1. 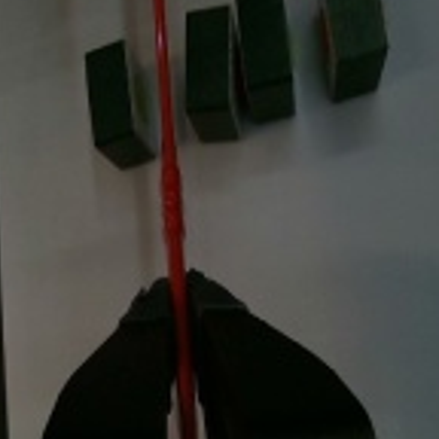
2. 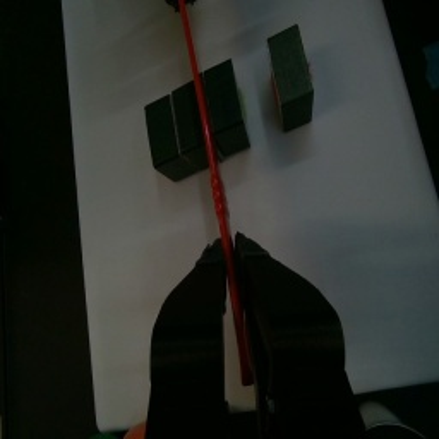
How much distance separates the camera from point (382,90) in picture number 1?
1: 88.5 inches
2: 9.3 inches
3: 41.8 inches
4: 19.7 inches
2
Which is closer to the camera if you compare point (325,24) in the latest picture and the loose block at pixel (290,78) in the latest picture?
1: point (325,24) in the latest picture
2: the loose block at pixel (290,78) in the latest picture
2
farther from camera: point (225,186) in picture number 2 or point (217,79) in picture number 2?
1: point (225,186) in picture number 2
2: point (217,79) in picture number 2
1
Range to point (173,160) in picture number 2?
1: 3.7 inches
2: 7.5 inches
2
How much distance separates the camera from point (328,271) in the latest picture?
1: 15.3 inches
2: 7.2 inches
2
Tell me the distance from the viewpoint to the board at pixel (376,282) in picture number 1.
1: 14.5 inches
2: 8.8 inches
2
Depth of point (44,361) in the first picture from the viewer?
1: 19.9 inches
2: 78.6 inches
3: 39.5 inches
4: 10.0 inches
4
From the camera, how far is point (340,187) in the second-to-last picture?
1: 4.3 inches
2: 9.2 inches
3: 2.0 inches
2
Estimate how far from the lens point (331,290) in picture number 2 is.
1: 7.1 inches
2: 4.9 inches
1
